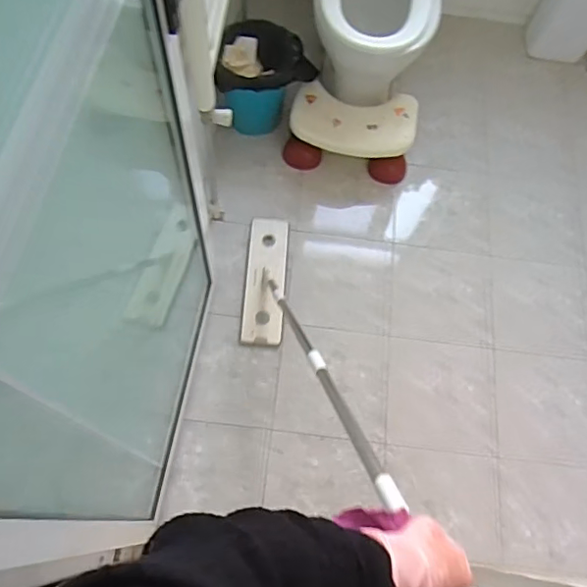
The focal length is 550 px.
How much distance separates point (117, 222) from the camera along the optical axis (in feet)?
6.081

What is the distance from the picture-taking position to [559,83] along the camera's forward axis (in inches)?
71.48

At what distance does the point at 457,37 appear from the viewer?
186.0 centimetres

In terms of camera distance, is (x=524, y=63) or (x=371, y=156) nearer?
(x=371, y=156)

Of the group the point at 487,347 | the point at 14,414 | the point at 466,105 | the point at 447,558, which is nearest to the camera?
the point at 447,558

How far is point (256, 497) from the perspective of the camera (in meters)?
1.308

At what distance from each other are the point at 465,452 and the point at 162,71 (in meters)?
1.089

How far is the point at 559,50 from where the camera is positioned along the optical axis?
1753 mm

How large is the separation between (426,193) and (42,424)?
2.100m

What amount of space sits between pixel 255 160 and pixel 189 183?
25.03 inches

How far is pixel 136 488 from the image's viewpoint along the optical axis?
122.3cm

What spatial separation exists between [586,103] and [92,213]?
1.637 metres

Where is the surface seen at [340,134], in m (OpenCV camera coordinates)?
(0.133, -0.454, 1.576)

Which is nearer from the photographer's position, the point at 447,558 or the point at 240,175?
the point at 447,558

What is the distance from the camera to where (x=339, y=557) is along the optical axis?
382mm

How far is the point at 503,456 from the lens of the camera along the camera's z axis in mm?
1353

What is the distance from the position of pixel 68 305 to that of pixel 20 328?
128 millimetres

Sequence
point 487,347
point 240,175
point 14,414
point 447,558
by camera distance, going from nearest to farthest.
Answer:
point 447,558 < point 14,414 < point 487,347 < point 240,175

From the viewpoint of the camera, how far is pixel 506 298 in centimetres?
151.6

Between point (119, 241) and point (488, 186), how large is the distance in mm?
1202

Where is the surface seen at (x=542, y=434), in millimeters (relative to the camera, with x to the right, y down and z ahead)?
(624, 353, 1381)

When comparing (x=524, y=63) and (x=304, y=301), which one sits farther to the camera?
(x=524, y=63)

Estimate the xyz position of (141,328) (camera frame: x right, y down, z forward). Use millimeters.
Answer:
(-405, 93, 1470)
